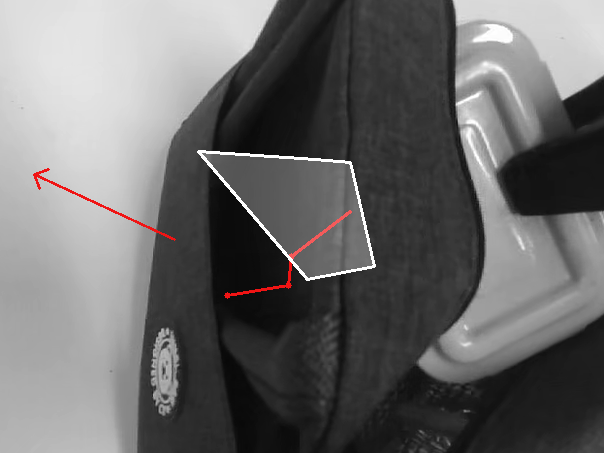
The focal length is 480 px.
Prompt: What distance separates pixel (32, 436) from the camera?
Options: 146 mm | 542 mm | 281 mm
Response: 281 mm

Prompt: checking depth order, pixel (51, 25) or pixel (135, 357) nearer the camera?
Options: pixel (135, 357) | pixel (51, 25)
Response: pixel (135, 357)

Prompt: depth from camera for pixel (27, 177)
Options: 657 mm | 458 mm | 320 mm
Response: 320 mm

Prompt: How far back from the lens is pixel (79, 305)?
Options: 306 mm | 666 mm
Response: 306 mm

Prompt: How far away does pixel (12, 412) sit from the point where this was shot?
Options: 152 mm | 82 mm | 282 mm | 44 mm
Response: 282 mm

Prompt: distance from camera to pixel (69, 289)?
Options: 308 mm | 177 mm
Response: 308 mm

